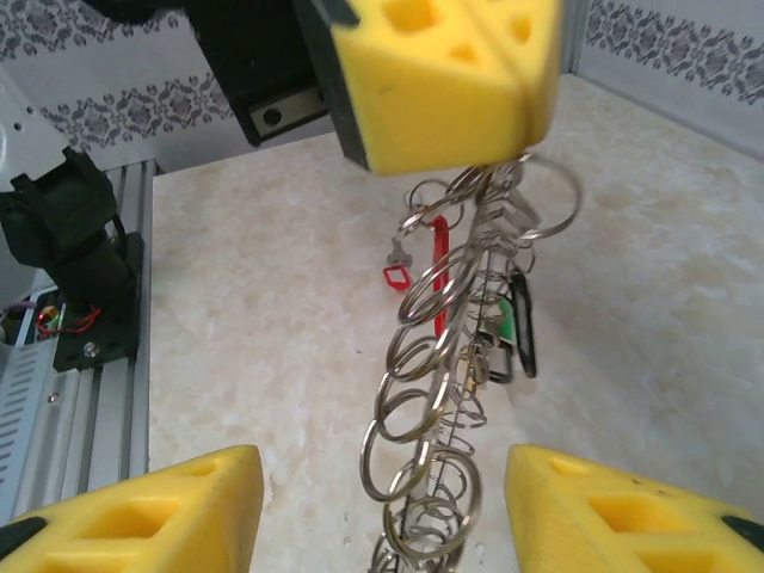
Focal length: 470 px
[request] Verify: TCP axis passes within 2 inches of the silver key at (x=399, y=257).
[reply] no
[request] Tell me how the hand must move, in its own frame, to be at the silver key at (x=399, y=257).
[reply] right: 0.7 inches, down: 4.2 inches and forward: 15.0 inches
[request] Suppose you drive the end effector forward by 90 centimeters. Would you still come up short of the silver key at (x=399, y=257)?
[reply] no
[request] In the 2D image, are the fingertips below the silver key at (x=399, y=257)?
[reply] yes
